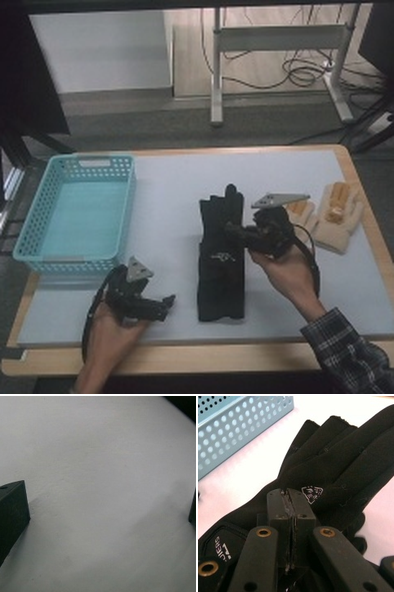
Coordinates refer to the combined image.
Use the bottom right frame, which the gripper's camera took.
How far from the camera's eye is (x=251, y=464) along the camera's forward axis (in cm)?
30.0

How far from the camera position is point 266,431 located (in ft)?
1.157

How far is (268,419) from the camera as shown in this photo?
0.347 meters

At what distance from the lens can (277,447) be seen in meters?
0.317

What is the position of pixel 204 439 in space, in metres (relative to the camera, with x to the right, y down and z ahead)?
(-0.144, -0.086, 0.261)

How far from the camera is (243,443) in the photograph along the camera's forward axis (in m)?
0.328

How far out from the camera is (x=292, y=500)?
94 mm

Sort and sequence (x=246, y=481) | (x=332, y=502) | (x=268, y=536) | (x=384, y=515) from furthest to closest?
1. (x=246, y=481)
2. (x=384, y=515)
3. (x=332, y=502)
4. (x=268, y=536)

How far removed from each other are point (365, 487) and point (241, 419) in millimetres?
262

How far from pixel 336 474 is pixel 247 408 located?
243 millimetres

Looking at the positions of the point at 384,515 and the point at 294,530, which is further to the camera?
the point at 384,515

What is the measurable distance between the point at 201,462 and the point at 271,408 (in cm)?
17.0

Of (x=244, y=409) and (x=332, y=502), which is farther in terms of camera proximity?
(x=244, y=409)

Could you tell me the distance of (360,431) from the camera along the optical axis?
12.5cm

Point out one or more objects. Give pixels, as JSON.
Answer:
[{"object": "black gloves", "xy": [342, 473]}]

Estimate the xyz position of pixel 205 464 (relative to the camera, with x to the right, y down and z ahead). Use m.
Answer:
(-0.155, -0.051, 0.284)

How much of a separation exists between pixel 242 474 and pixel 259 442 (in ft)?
0.279

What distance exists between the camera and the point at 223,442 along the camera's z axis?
291 millimetres
